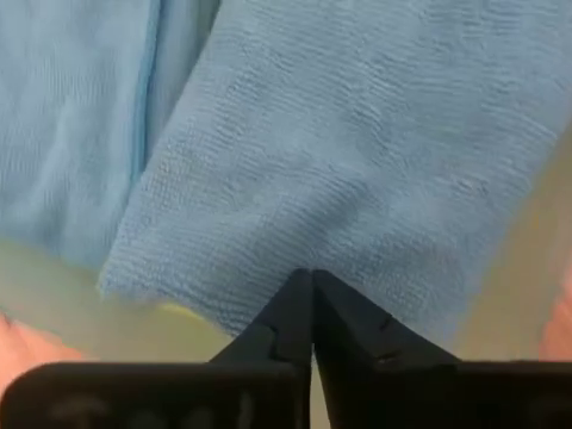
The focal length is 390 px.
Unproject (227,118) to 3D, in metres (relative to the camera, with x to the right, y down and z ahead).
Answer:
(-0.017, -0.027, 0.108)

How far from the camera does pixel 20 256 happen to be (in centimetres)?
17.5

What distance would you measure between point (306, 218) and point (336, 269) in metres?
0.016

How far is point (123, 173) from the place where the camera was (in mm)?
127

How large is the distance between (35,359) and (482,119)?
205mm

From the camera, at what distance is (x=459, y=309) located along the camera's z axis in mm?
109

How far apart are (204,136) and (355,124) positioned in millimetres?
42

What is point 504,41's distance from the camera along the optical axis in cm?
10.4

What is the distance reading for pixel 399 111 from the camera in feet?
0.352

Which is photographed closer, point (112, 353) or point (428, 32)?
point (428, 32)

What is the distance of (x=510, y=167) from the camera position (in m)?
0.105

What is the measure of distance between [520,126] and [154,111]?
0.109 metres

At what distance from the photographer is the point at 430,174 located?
10.7 centimetres

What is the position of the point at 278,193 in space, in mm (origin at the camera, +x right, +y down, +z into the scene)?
(-2, -6, 106)

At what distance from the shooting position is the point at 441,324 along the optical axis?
4.28 inches

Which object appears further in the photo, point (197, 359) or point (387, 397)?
point (197, 359)

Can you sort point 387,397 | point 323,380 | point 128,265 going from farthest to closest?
point 128,265 > point 323,380 > point 387,397

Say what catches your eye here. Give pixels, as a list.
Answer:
- yellow towel [176,314]
